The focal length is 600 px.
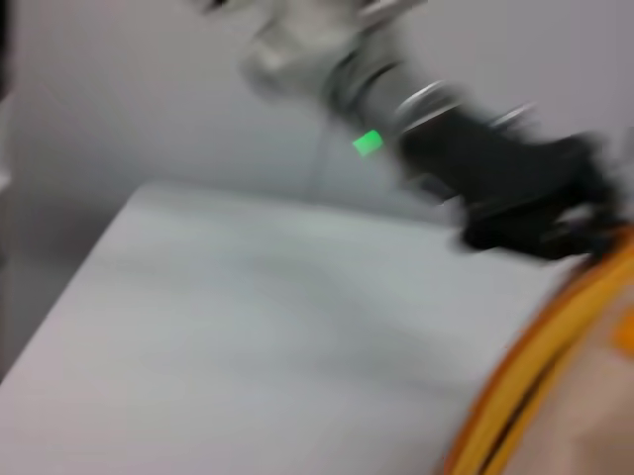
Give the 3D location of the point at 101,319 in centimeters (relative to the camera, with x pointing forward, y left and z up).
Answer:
(47.6, 17.5, -6.3)

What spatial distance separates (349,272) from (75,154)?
399mm

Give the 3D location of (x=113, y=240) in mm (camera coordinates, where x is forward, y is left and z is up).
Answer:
(600, 209, -2)

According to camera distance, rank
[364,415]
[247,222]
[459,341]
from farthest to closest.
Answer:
[247,222], [459,341], [364,415]

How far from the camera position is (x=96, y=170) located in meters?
0.798

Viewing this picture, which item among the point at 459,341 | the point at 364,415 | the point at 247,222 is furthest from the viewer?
the point at 247,222

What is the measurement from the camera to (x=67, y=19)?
2.359 ft

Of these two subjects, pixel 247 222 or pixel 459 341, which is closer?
pixel 459 341

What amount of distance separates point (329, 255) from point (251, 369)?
249mm

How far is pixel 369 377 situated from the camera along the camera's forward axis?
487mm

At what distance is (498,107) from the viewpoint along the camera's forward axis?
84.6cm

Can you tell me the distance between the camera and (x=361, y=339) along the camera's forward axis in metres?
0.540

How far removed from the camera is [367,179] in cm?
86.2

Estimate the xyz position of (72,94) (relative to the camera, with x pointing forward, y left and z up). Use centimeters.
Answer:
(75.5, 31.3, 18.0)

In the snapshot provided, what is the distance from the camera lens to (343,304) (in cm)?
59.3

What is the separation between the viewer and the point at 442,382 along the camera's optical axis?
50.3 cm

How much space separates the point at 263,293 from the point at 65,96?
39.2 centimetres

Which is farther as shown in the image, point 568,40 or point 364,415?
point 568,40

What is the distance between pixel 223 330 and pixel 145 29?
42.5 cm

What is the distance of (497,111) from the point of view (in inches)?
33.46

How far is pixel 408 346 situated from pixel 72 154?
0.512m

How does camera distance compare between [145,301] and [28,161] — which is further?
[28,161]

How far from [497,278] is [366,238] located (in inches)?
6.67
